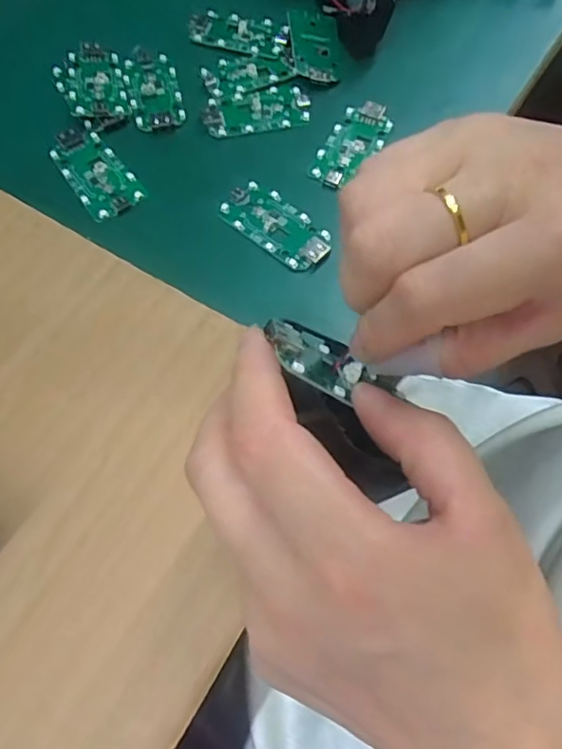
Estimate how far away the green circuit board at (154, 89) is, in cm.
34.6
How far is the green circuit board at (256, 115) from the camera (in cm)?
34.0
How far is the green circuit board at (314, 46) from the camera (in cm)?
35.9
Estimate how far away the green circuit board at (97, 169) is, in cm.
31.8
